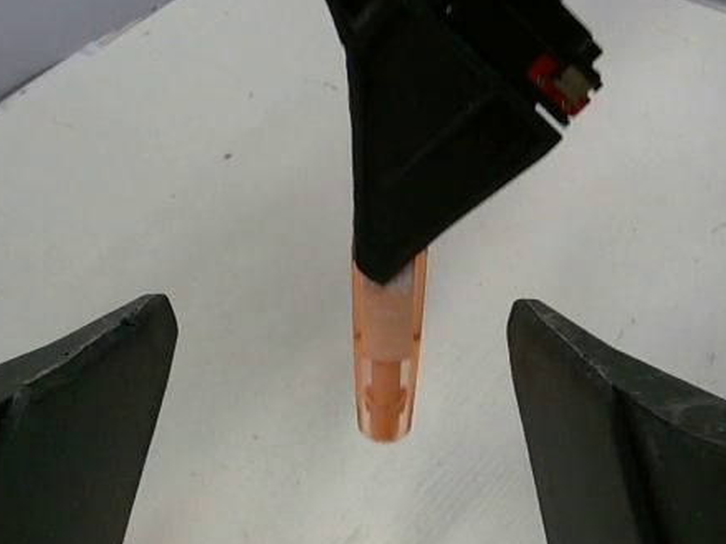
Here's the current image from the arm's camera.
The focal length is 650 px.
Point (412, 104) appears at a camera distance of 19.0 centimetres.
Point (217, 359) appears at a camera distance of 42.6 centimetres.
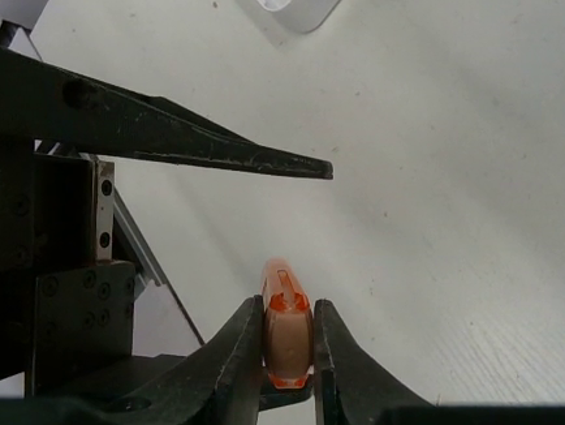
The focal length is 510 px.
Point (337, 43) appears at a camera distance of 40.6 centimetres.
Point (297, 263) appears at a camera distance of 40.5 centimetres.
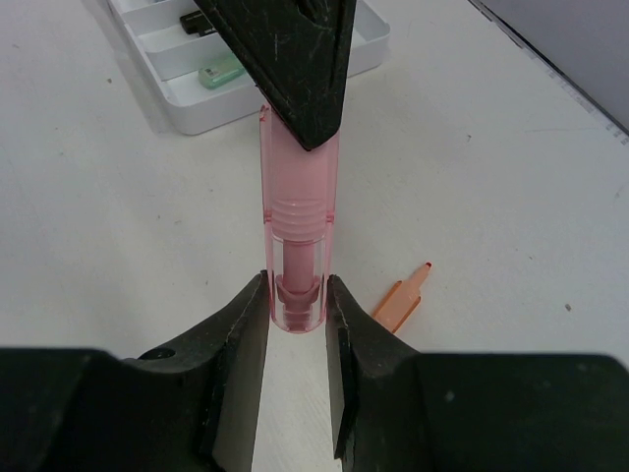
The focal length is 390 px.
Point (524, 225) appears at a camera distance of 39.4 centimetres.
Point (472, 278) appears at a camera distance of 36.3 centimetres.
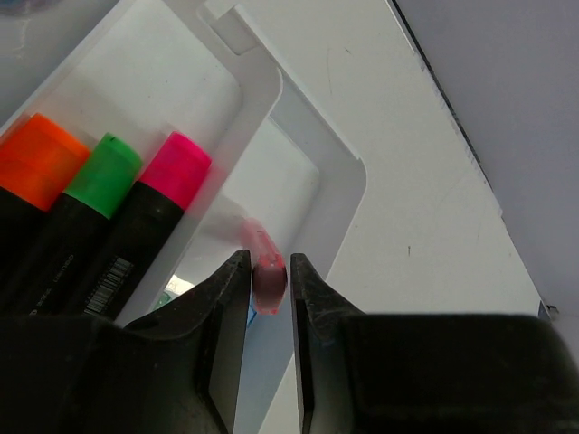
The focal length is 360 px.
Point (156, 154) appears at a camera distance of 18.6 centimetres.
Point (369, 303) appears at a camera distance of 31.5 centimetres.
